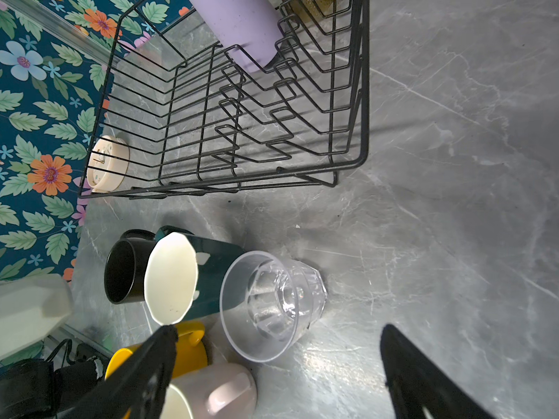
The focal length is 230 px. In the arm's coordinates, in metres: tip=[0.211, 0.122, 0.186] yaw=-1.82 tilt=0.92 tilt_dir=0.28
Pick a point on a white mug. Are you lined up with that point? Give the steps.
White mug: pixel (213, 391)
Going straight down, the gripper lands at: (371, 299)
Error right in the picture ≈ -0.121 m
Error up in the picture ≈ -0.070 m
Picture right, in the arm's axes = (cos(yaw), sin(yaw)) = (cos(-1.82), sin(-1.82)) = (-0.247, -0.969)
Picture up, in the arm's axes = (-sin(yaw), cos(yaw)) = (0.969, -0.247)
Move = error right × picture right + error up × picture up = -0.121 × (-0.247, -0.969) + (-0.070) × (0.969, -0.247) = (-0.038, 0.135) m
New position = tip + move = (0.211, 0.122) + (-0.038, 0.135) = (0.173, 0.257) m
Length of the move = √((-0.038)² + 0.135²) = 0.140 m
Lined up (within 0.02 m)? 0.140 ≥ 0.02, so no
